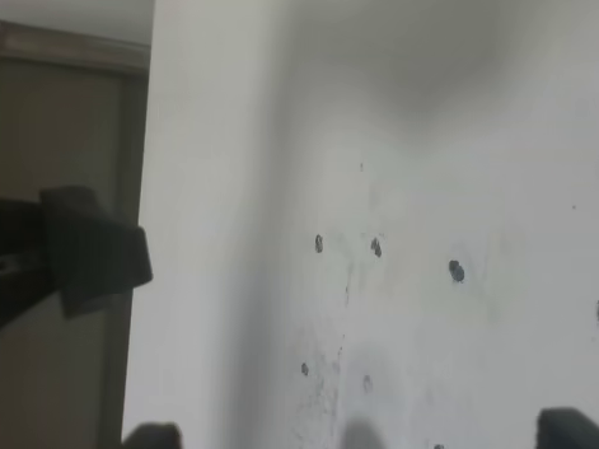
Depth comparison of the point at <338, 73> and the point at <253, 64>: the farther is the point at <253, 64>.
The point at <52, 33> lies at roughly 40 inches from the camera.
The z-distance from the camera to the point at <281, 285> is 20 inches.
